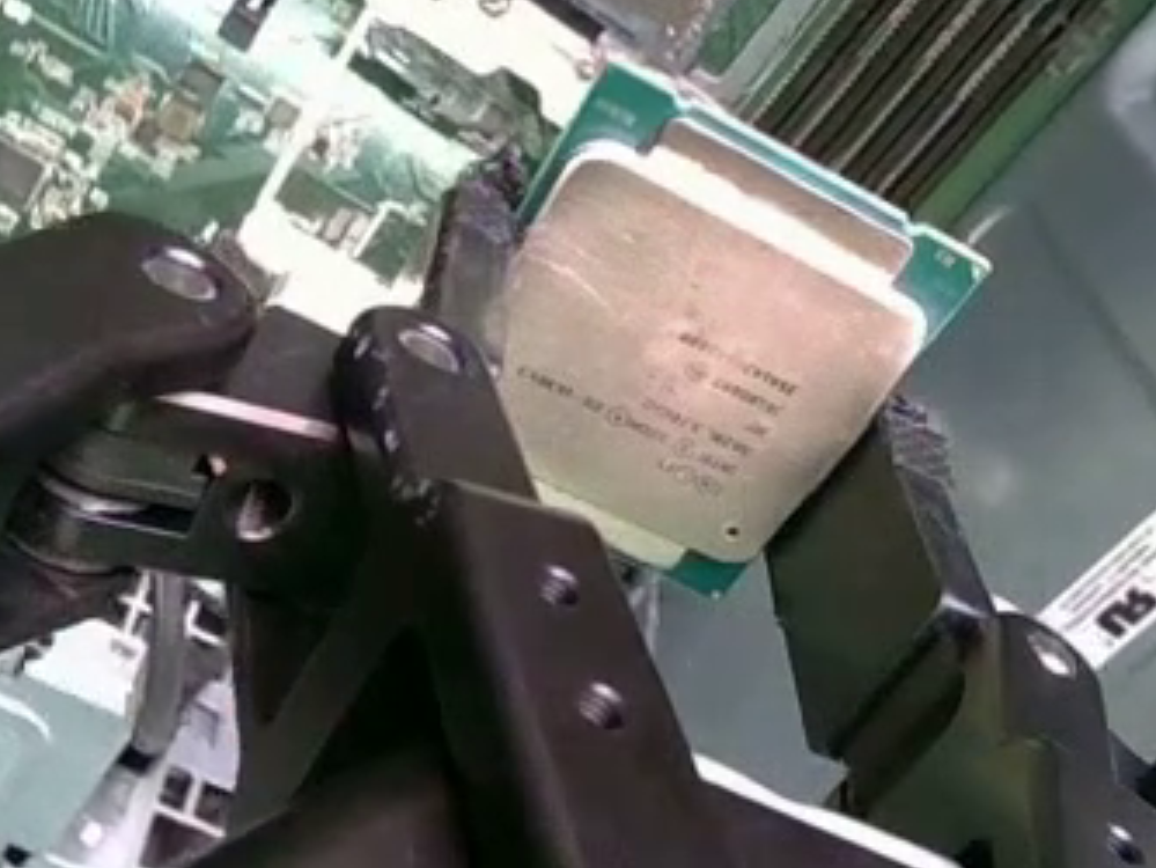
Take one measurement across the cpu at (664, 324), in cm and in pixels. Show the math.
Real span ≈ 4.3 cm
Edges: (520, 241), (859, 437)
Apparent span = √((859 − 520)² + (437 − 241)²) = 392 px
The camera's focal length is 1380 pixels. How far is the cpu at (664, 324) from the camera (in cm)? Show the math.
Depth = focal length × real span / apparent span = 1380 × 4.3 / 392 = 15.1 cm
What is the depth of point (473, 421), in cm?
10.7
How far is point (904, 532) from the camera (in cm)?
13.7
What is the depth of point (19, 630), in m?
0.100
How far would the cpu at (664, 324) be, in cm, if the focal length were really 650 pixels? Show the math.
Depth = focal length × real span / apparent span = 650 × 4.3 / 392 = 7.1 cm
